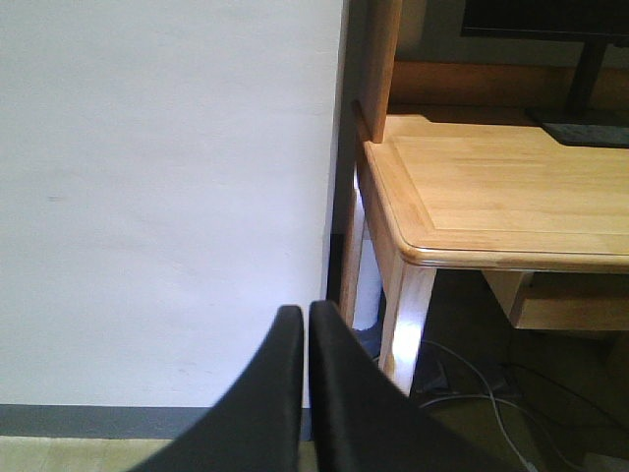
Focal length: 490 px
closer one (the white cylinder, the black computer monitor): the black computer monitor
